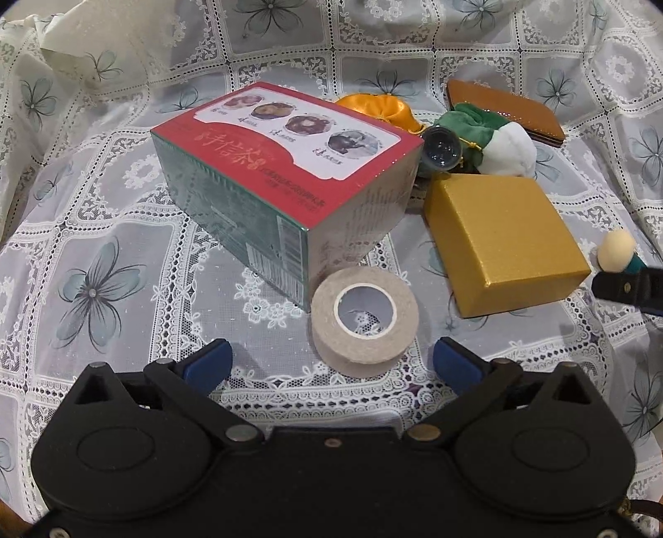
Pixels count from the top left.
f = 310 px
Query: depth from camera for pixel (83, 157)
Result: 23.5 cm.
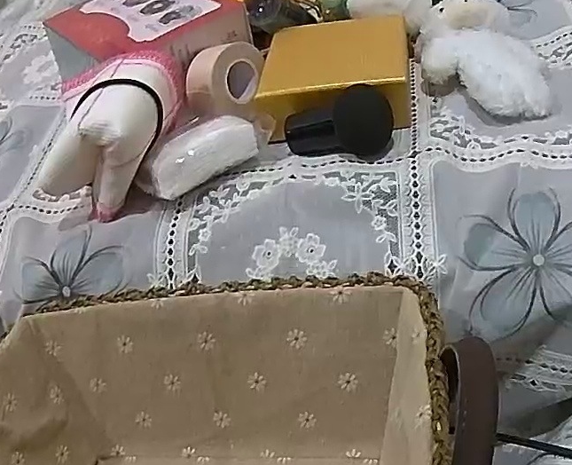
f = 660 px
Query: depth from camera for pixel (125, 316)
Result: 34.1 cm.
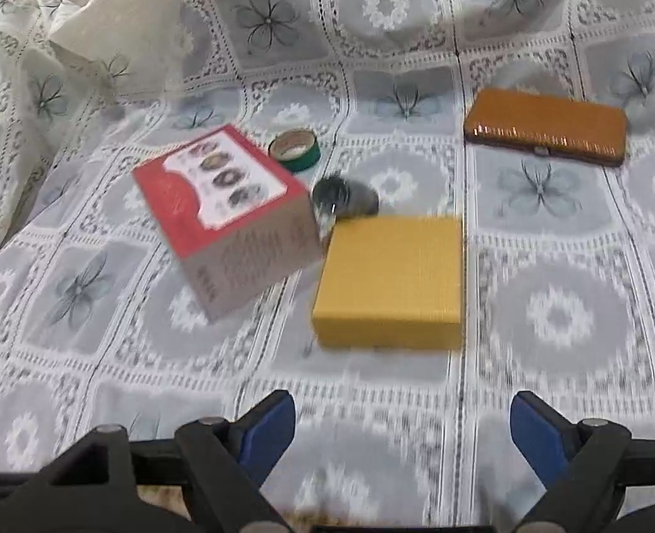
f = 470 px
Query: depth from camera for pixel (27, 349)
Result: 34.3 cm.
